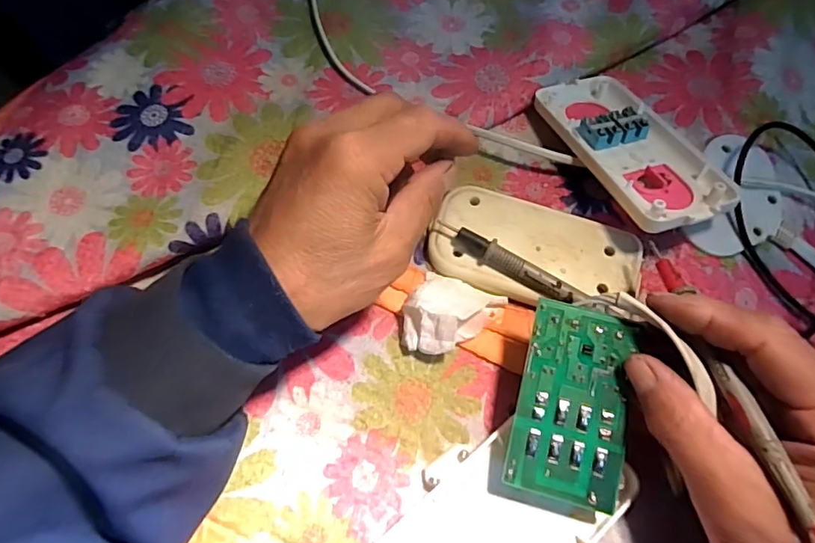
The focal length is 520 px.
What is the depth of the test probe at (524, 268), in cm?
28.0
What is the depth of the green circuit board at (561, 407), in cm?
23.9
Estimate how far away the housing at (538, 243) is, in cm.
29.0
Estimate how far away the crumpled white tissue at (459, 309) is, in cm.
27.6
